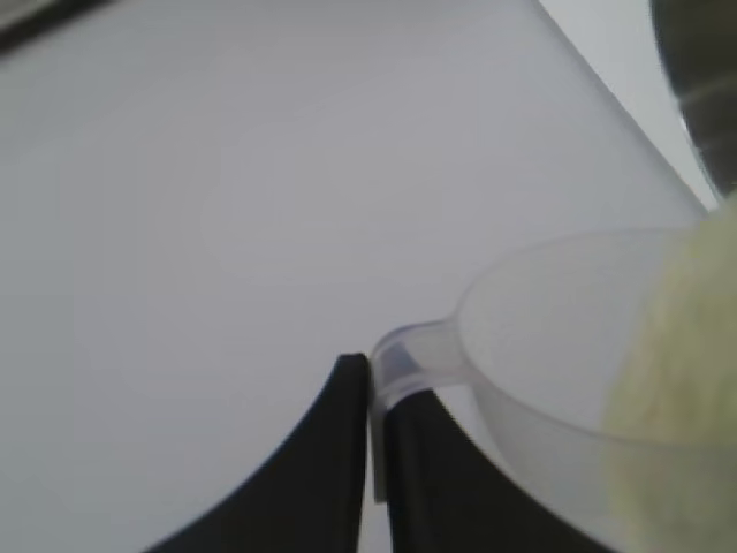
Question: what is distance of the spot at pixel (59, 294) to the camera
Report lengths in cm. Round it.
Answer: 48 centimetres.

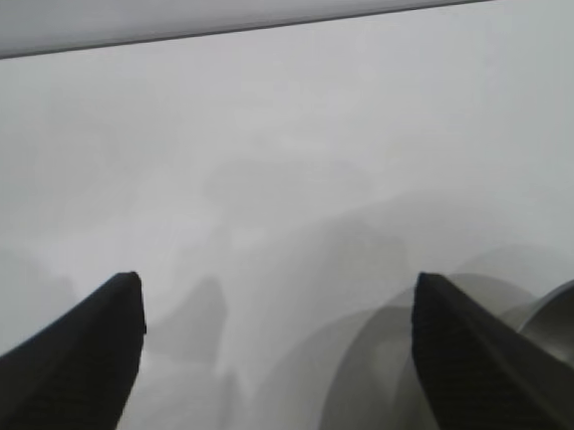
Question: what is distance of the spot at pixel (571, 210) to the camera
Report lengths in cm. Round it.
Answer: 38 centimetres.

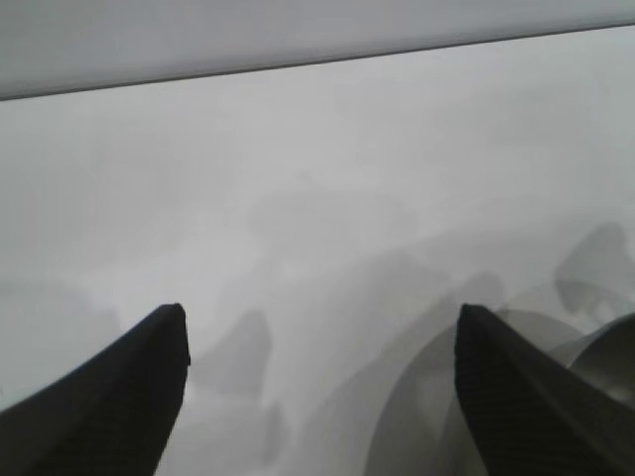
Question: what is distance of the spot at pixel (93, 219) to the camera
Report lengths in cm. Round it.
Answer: 24 centimetres.

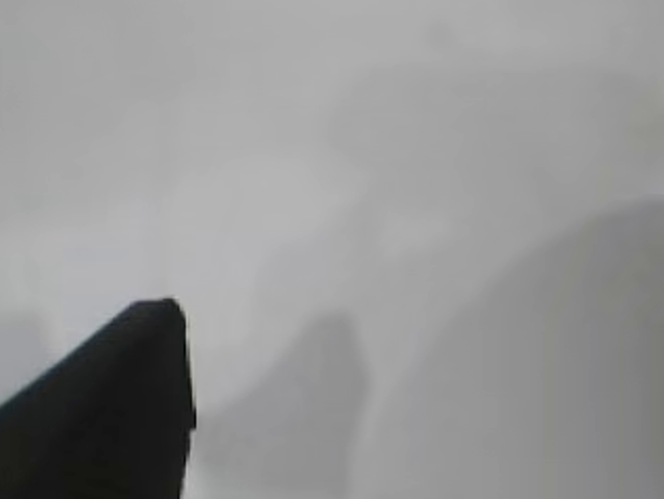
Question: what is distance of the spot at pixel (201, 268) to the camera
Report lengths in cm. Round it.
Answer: 26 centimetres.

